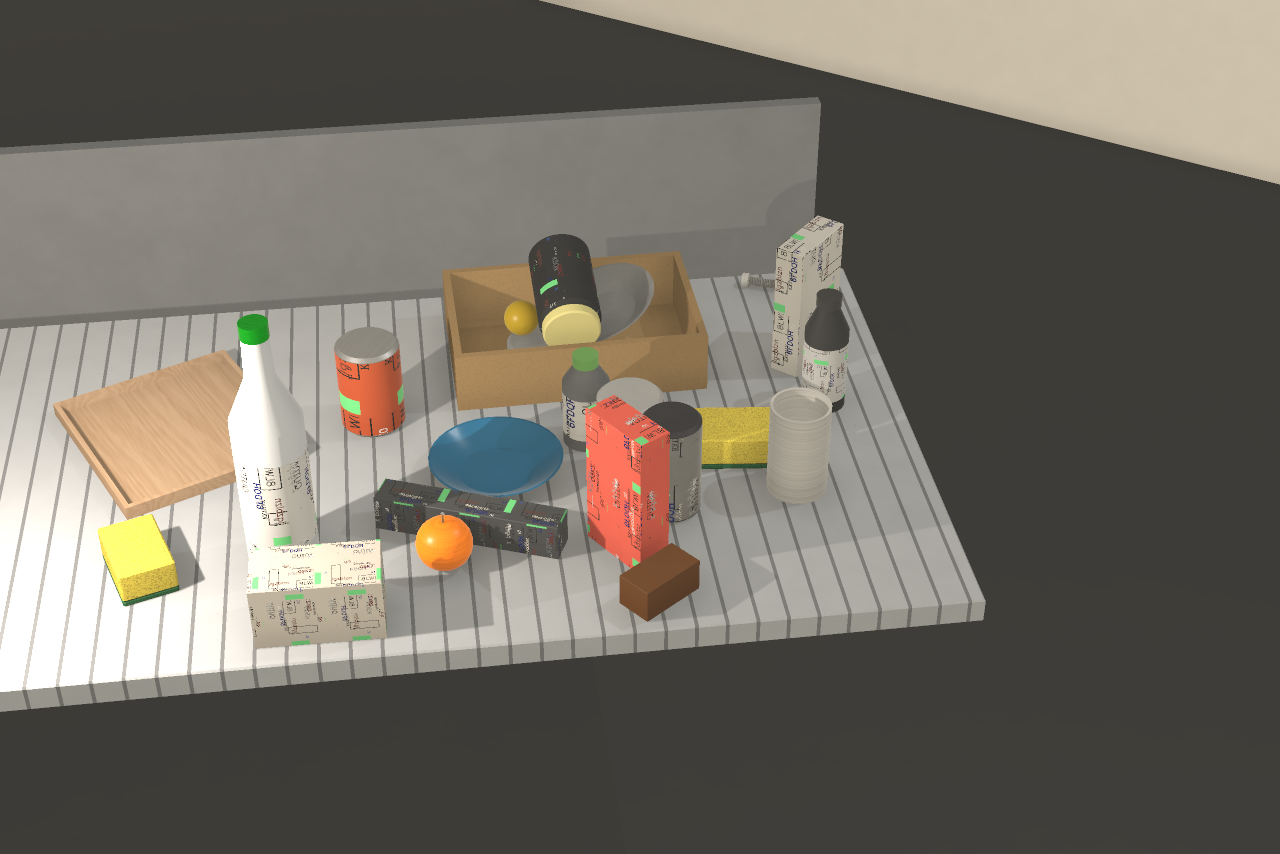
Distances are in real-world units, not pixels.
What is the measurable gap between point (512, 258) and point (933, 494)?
829mm

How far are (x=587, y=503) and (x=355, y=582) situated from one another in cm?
28.2

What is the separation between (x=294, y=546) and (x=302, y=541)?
0.168 ft

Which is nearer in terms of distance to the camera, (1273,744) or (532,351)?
(532,351)

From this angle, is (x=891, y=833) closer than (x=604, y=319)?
No

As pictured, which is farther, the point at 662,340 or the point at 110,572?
the point at 662,340

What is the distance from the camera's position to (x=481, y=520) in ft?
6.774

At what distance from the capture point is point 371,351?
2196 millimetres

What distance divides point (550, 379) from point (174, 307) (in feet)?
2.289

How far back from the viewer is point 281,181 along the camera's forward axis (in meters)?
2.616

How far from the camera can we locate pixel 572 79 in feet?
15.309

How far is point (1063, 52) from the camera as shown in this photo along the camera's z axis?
4.350m

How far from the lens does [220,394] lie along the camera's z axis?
2.314 m

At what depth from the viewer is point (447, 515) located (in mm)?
2047

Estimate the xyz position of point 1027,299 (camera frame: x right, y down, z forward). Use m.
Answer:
(0.773, -0.254, 3.857)

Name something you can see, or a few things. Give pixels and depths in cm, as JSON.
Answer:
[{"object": "jar", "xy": [565, 290], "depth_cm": 227.2}]

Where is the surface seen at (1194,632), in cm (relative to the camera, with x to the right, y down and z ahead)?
(87.6, 32.5, 305.5)

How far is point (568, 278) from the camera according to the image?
2285 mm
